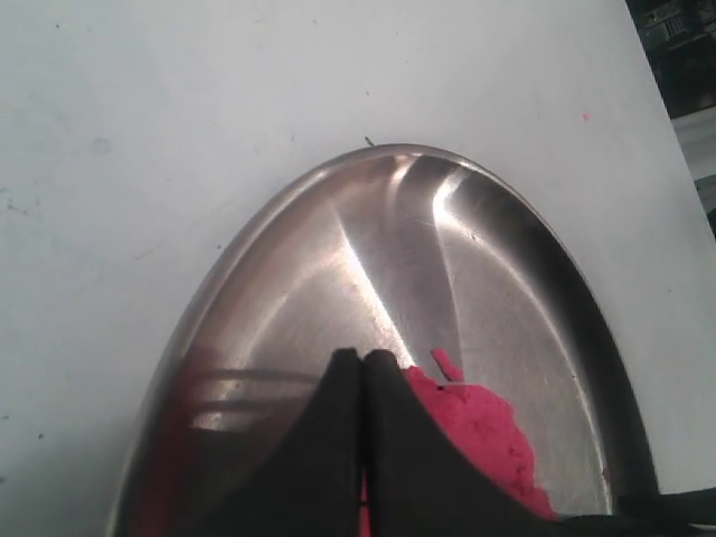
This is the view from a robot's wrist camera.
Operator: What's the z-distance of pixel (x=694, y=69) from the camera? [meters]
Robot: 2.983 m.
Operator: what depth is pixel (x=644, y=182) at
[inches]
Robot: 17.4 in.
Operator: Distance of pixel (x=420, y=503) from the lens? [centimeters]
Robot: 6.5 cm.
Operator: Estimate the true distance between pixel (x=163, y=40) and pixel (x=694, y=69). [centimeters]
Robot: 350.3 cm.
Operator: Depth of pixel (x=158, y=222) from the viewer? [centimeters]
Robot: 13.2 cm.
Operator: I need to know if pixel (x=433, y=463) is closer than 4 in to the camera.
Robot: Yes.
